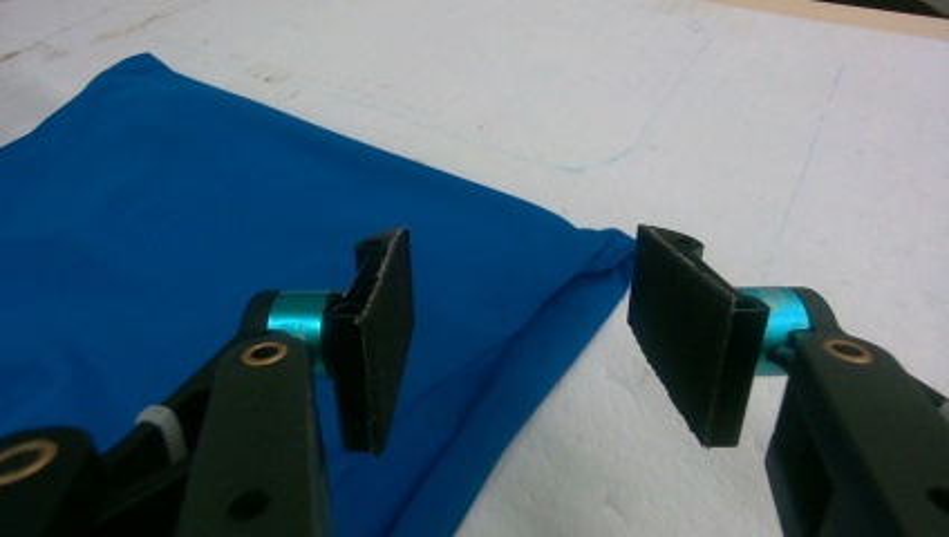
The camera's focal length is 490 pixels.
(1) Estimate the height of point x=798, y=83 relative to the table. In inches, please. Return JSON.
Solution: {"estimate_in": 0.0}
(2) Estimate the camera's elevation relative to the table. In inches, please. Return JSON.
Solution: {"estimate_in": 5.8}
